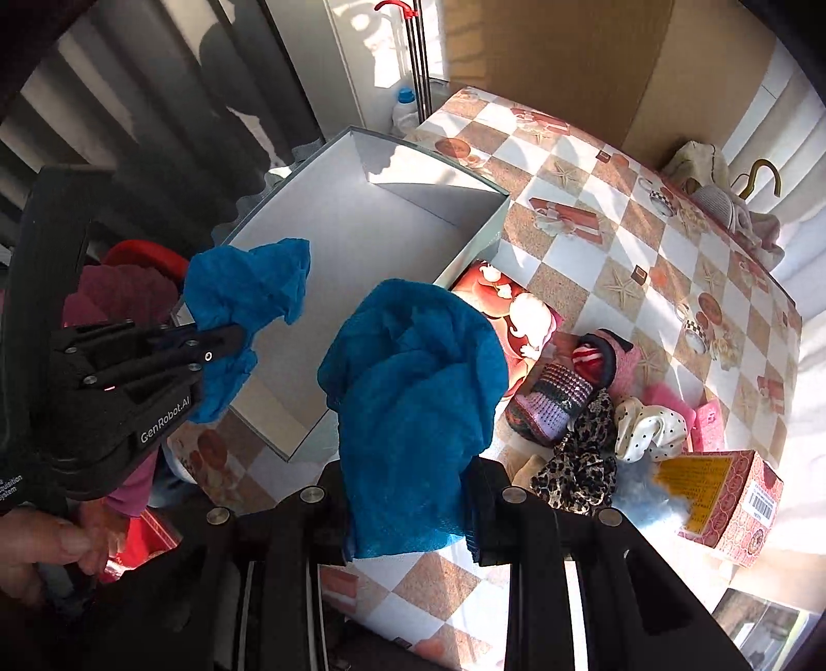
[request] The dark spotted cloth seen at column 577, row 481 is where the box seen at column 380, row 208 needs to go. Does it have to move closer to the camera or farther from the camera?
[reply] closer
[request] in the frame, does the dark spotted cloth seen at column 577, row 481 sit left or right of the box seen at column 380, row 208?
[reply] right
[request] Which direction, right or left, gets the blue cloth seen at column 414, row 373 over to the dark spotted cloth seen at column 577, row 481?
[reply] right
